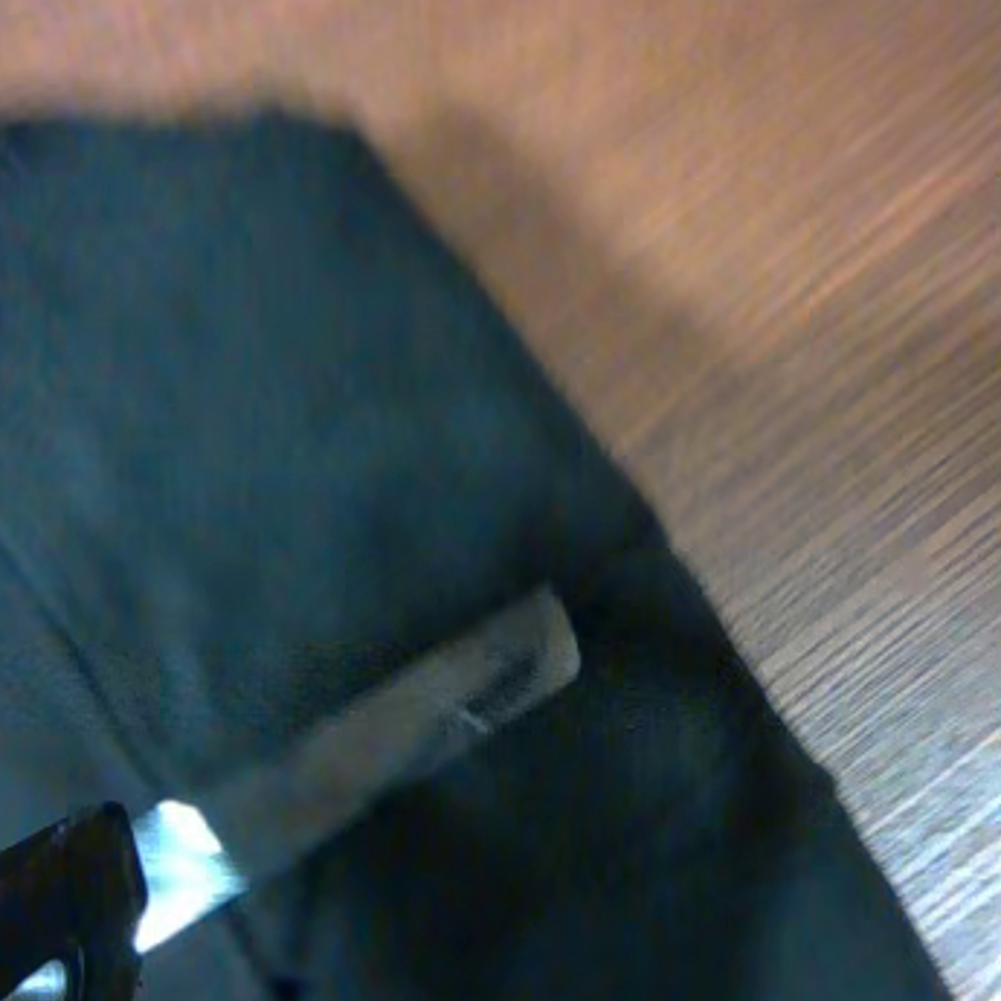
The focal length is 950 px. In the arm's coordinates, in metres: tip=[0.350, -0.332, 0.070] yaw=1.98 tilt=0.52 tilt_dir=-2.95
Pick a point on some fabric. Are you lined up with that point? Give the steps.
Fabric: pixel (175, 445)
Spot straight below the gripper: (563, 736)
Gap right in the image ≈ -0.069 m
Gap up in the image ≈ 0.052 m
Image right, in the arm's axes = (cos(yaw), sin(yaw)) = (cos(1.98), sin(1.98)) = (-0.398, 0.917)
Image up, in the arm's axes = (-sin(yaw), cos(yaw)) = (-0.917, -0.398)
Move = gap right * image right + gap up * image up = -0.069 * (-0.398, 0.917) + 0.052 * (-0.917, -0.398) = (-0.020, -0.084) m
Goal = tip + move = (0.350, -0.332) + (-0.020, -0.084) = (0.330, -0.416) m
Distance to move = sqrt((-0.020)^2 + (-0.084)^2) = 0.086 m
Lined up (within 0.02 m)? 0.086 >= 0.02, so no
